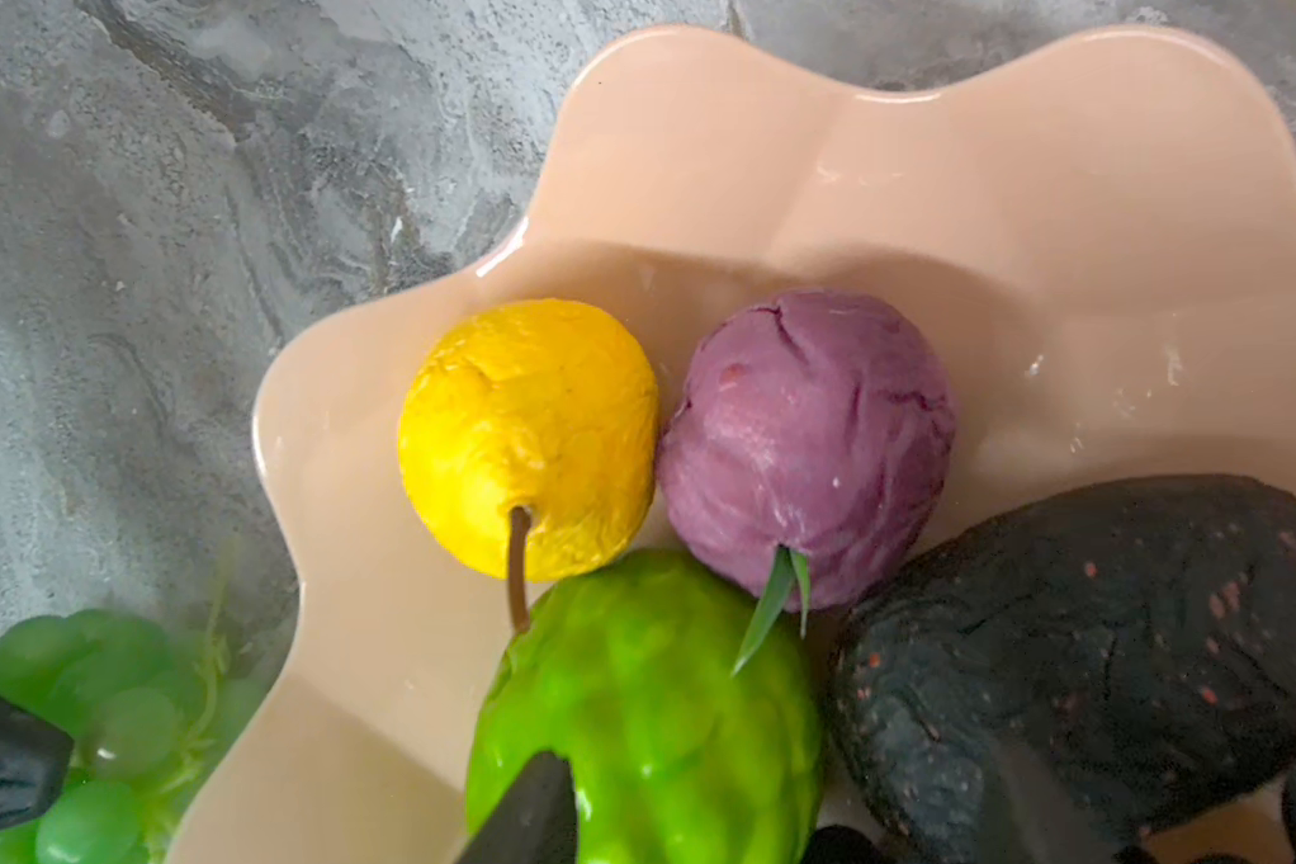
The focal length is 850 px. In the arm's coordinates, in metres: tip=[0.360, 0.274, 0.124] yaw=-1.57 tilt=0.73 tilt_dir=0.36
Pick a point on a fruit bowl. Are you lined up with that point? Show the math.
Fruit bowl: at (1059, 196)
Going straight down, the gripper lands at: (858, 690)
Offset right in the image ≈ 0.038 m
Offset up in the image ≈ 0.080 m
Image right, in the arm's axes = (cos(yaw), sin(yaw)) = (cos(-1.57), sin(-1.57)) = (0.001, -1.000)
Image up, in the arm's axes = (-sin(yaw), cos(yaw)) = (1.000, 0.001)
Move = offset right × image right + offset up × image up = 0.038 × (0.001, -1.000) + 0.080 × (1.000, 0.001) = (0.080, -0.038) m
Goal = tip + move = (0.360, 0.274) + (0.080, -0.038) = (0.440, 0.236) m
Distance to move = √(0.080² + (-0.038)²) = 0.089 m
Lined up (within 0.02 m)? 0.089 ≥ 0.02, so no
